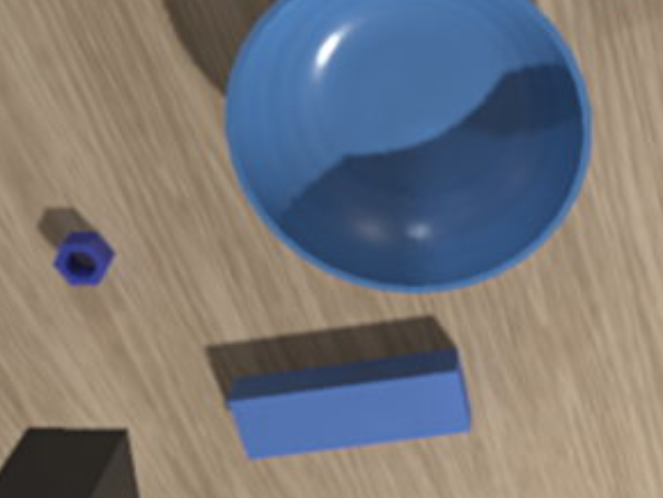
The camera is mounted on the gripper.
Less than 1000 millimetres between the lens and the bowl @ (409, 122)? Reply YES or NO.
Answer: YES
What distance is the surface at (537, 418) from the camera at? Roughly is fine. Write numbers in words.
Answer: four hundred sixty-eight millimetres
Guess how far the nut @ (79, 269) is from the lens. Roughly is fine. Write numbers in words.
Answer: four hundred fifty-four millimetres
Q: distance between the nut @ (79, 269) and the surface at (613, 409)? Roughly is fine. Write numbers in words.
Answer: two hundred thirty-two millimetres
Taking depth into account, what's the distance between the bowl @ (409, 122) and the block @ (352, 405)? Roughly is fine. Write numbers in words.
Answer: one hundred twenty-six millimetres
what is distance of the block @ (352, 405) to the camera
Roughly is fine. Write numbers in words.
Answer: four hundred fifty-six millimetres
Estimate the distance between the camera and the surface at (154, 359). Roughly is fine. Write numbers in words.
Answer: four hundred seventy-eight millimetres
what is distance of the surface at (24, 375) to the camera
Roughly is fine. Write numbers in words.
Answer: four hundred ninety-one millimetres
